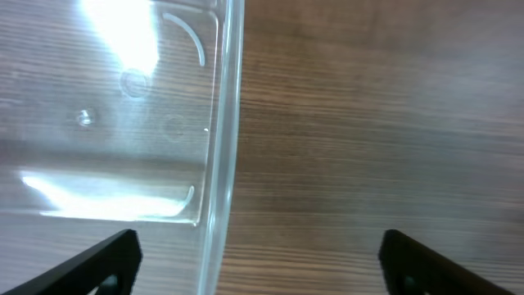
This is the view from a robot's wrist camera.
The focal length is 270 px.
Q: In this wrist-cam shot, is the container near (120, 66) on the left or the right side of the fingers? Tell me briefly.
A: The container is positioned to the gripper's left.
Q: Would the jaws have to travel up or down in the wrist-cam image to be aimed directly at the container? Answer in a sentence.
A: To face the container head-on, the arm should shift in its camera frame up.
